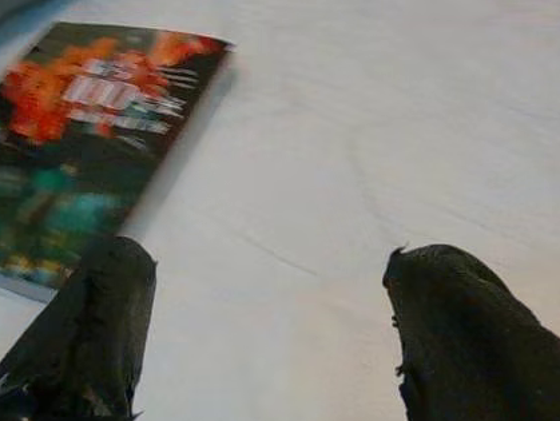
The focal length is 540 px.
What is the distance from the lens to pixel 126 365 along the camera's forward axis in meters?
0.076

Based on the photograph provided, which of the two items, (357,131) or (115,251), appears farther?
(357,131)

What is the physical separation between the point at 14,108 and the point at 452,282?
31.3 cm

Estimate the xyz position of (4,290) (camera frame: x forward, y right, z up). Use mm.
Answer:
(259, -139, -40)

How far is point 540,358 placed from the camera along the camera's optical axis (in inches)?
2.73

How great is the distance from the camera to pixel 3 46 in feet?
1.210

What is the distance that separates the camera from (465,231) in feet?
0.947

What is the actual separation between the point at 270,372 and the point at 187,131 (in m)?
0.151

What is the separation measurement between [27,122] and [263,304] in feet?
0.607

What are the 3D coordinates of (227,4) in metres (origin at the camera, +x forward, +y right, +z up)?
(0.412, -0.041, 0.157)

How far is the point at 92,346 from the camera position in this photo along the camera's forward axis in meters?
0.068

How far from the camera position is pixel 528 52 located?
0.390 m

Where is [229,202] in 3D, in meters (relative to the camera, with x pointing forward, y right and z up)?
(0.293, -0.028, 0.004)

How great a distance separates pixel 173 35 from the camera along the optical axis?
0.363 metres

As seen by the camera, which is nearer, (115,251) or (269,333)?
(115,251)

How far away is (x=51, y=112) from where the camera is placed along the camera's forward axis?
319 millimetres

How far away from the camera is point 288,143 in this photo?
322 millimetres

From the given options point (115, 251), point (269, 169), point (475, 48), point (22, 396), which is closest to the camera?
point (22, 396)

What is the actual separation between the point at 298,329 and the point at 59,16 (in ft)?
0.991

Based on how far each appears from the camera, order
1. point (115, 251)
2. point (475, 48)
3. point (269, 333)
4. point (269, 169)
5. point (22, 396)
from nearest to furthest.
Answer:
point (22, 396)
point (115, 251)
point (269, 333)
point (269, 169)
point (475, 48)

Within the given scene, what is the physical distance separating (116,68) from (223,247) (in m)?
0.152

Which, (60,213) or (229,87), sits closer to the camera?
(60,213)

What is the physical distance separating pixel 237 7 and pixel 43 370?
38.9 centimetres
